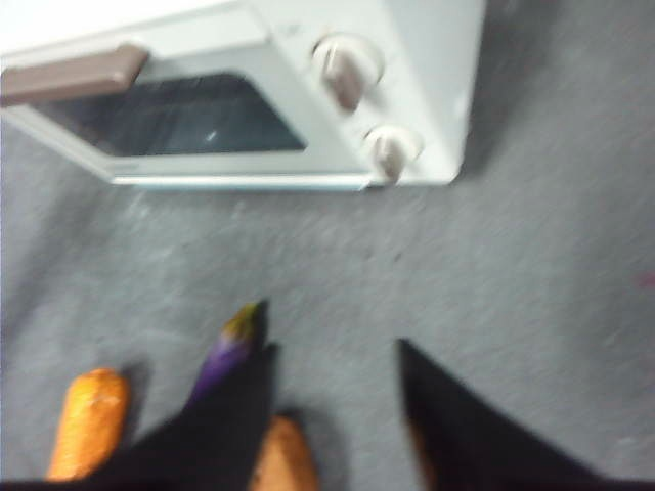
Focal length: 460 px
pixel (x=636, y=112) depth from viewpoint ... 32.0 cm.
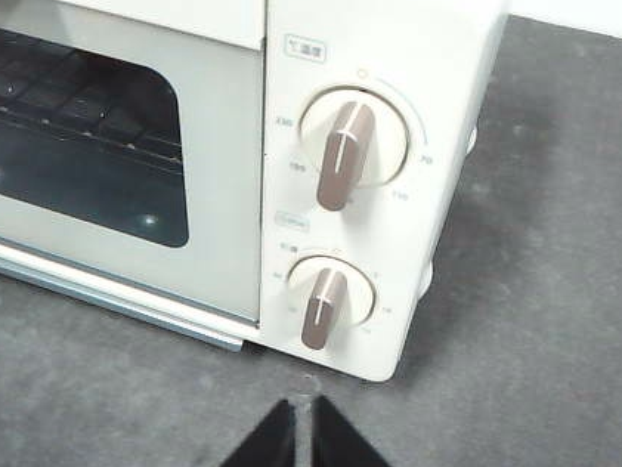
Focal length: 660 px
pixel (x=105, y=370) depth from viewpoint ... 32.4 cm.
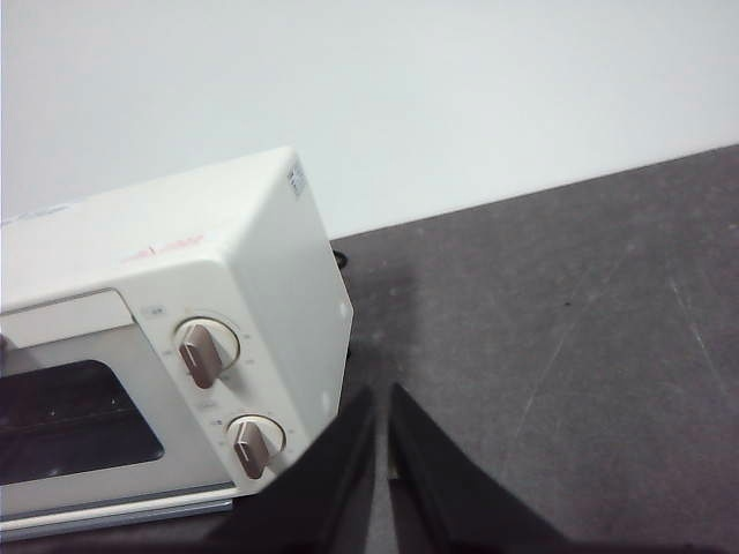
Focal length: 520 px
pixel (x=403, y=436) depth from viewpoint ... 9.3 cm.
